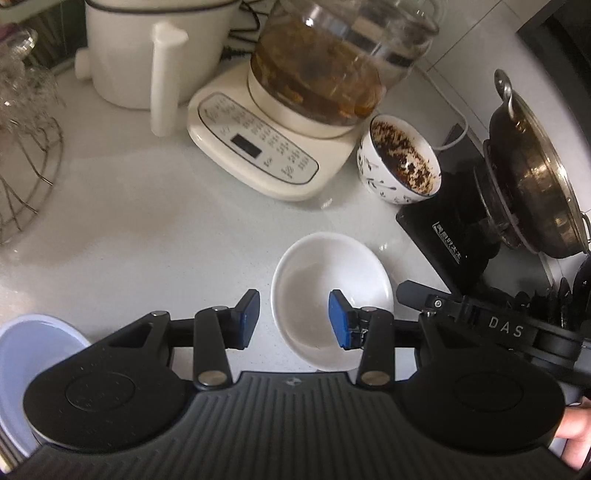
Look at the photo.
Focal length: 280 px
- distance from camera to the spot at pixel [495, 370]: 5.3 cm.
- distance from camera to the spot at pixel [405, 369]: 27.8 cm.
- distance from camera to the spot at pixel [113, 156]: 22.9 cm.
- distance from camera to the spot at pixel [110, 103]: 24.3 cm.
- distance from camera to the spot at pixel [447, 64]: 56.2 cm.
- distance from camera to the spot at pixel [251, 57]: 25.8 cm.
